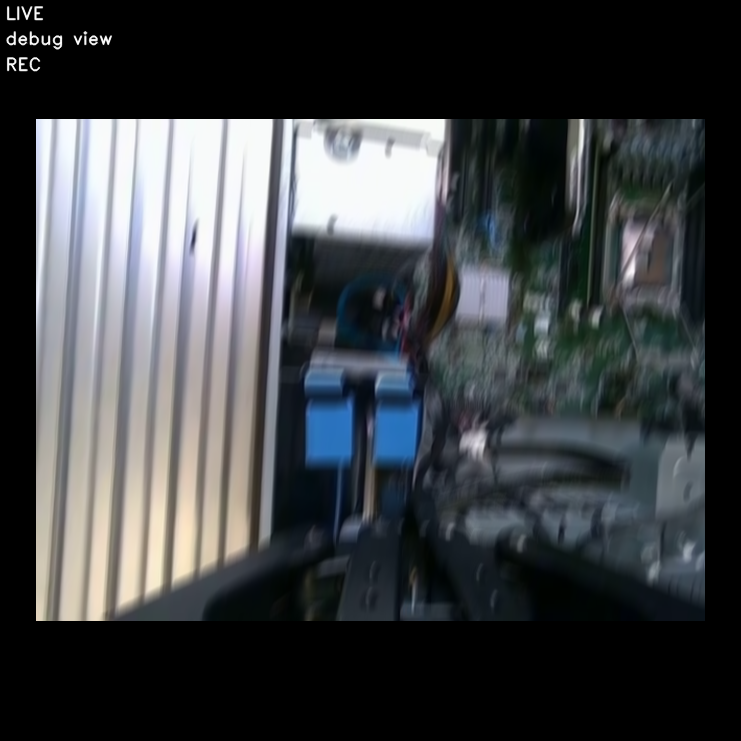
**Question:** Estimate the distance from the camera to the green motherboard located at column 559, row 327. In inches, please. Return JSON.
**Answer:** {"result_in": 13.9}

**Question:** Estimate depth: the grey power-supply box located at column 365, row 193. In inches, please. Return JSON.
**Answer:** {"result_in": 6.9}

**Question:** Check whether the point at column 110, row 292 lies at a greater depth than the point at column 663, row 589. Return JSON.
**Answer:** {"result": true}

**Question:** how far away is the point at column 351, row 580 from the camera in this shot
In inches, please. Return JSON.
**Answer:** {"result_in": 3.5}

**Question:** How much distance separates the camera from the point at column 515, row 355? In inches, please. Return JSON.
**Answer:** {"result_in": 13.6}

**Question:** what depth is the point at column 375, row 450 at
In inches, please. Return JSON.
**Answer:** {"result_in": 7.4}

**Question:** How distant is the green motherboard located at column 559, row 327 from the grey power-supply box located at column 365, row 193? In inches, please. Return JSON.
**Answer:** {"result_in": 9.6}

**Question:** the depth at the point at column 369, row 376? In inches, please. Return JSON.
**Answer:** {"result_in": 7.5}

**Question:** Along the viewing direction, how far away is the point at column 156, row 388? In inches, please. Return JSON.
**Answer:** {"result_in": 12.5}

